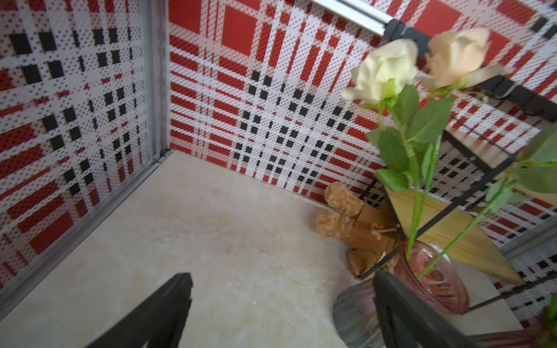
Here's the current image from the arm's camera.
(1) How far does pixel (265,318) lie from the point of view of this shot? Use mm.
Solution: It's about 356 millimetres away.
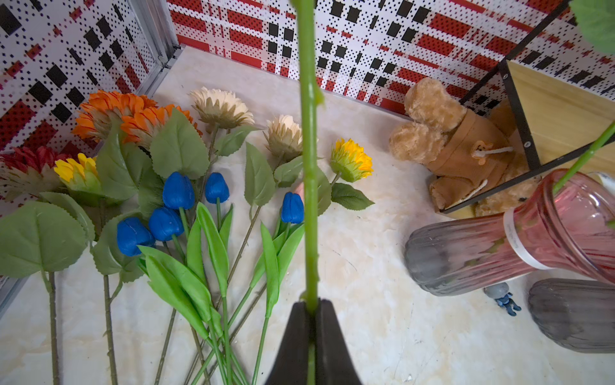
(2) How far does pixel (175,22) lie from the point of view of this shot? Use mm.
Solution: It's about 441 millimetres away.
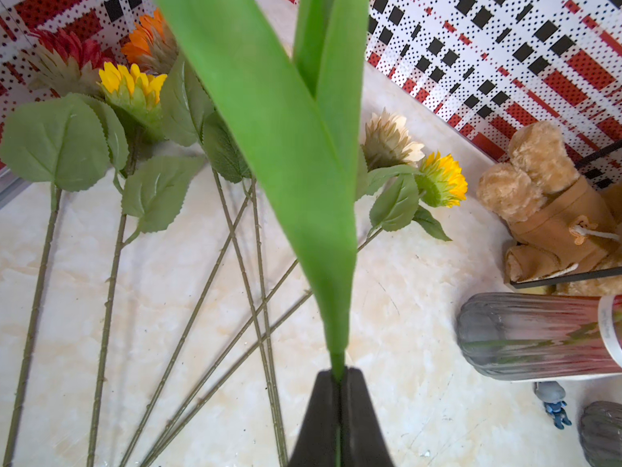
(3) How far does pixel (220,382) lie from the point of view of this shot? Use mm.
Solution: It's about 276 millimetres away.
